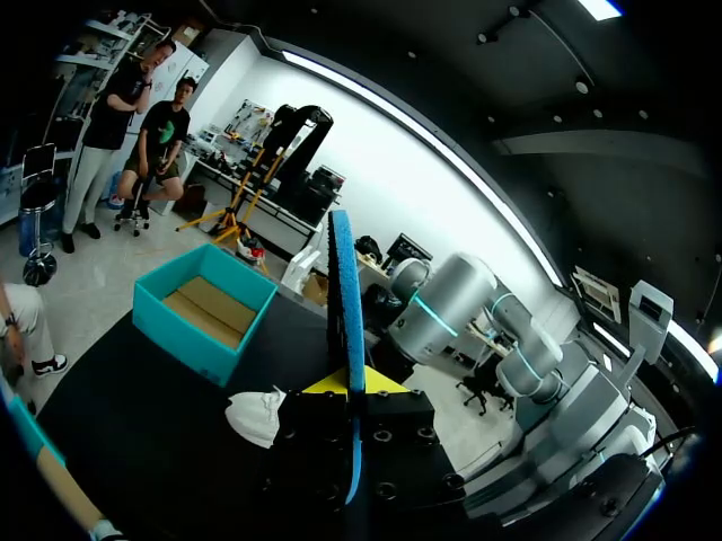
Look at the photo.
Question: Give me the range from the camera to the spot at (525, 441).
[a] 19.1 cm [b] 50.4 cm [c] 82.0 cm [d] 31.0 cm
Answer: b

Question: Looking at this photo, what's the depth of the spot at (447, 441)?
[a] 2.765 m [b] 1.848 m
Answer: b

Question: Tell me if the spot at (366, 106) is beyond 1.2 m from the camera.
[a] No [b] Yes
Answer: b

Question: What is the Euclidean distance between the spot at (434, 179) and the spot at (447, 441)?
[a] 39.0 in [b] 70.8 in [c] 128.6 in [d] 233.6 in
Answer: c

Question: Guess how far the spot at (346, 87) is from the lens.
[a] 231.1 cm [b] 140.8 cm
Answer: a

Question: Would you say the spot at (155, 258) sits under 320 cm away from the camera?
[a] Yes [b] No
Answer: a

